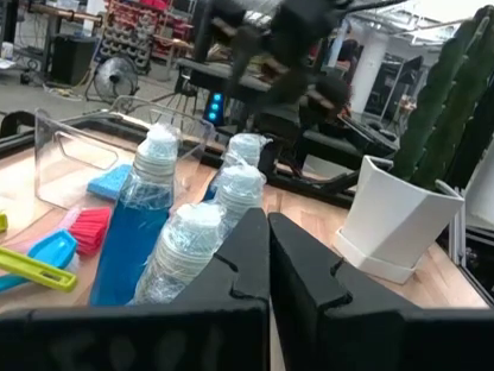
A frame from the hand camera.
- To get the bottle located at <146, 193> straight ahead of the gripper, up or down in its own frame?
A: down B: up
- A
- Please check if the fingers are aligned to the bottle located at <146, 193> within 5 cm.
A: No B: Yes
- A
